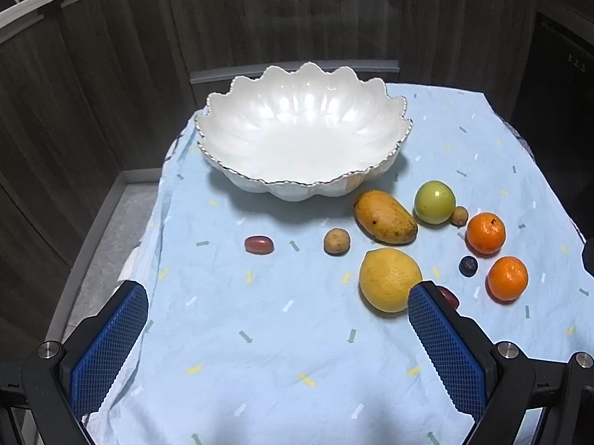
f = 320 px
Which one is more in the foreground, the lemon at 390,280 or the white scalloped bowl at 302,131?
the lemon
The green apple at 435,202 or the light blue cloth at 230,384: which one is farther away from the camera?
the green apple
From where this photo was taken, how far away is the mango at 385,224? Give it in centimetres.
31.1cm
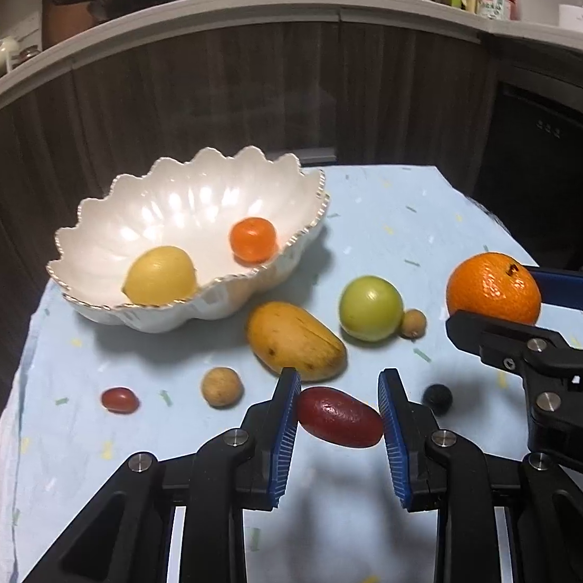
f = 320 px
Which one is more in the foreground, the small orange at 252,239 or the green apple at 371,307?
the green apple
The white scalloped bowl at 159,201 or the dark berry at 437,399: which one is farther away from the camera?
the white scalloped bowl
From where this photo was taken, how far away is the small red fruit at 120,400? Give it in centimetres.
18.2cm
